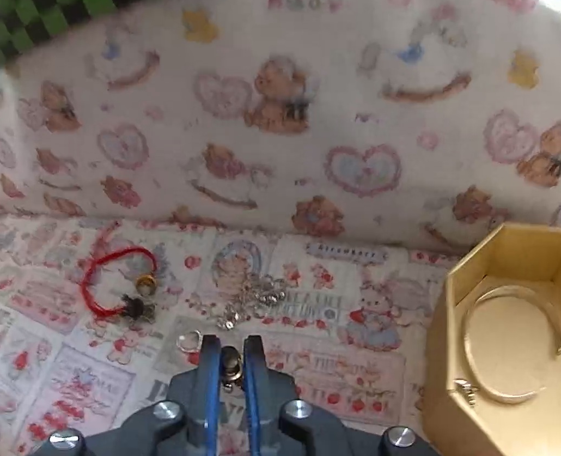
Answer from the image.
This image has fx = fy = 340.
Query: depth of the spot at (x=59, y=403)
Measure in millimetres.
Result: The depth is 125 mm.
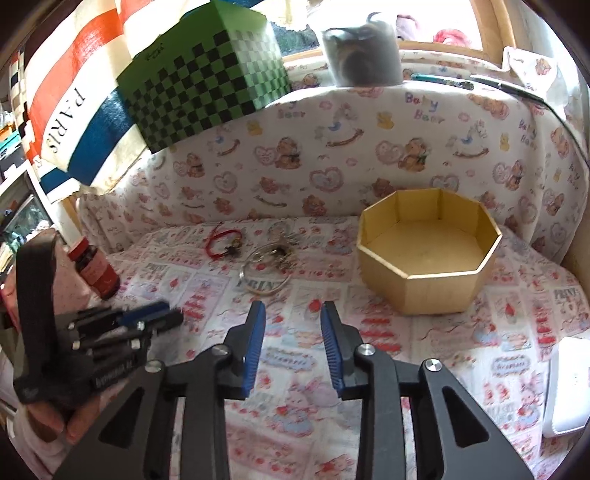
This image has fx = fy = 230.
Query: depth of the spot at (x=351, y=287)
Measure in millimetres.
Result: The depth is 186 mm.
